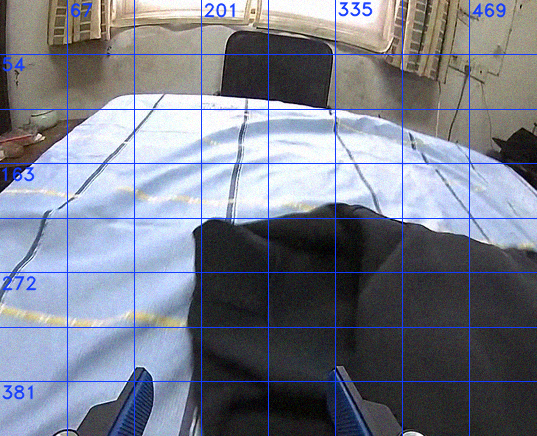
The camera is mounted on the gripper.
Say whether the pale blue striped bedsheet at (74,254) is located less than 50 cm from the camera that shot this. yep
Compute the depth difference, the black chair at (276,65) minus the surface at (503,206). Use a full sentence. Behind the surface at (503,206), at a greater camera distance, sits the black chair at (276,65), by 80.0 cm.
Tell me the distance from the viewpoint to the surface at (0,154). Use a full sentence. Relative to the camera, the surface at (0,154) sits at a depth of 96.0 cm.
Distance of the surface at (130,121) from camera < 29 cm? nope
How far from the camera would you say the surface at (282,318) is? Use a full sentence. Measured from the camera, the surface at (282,318) is 19.5 cm away.
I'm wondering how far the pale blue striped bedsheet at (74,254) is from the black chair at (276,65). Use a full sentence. The distance separating the black chair at (276,65) and the pale blue striped bedsheet at (74,254) is roughly 123.2 cm.
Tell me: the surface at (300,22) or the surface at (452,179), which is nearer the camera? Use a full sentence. In the comparison between the surface at (300,22) and the surface at (452,179), the closer to the camera is the surface at (452,179).
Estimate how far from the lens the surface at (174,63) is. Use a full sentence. Measured from the camera, the surface at (174,63) is 126.3 cm away.
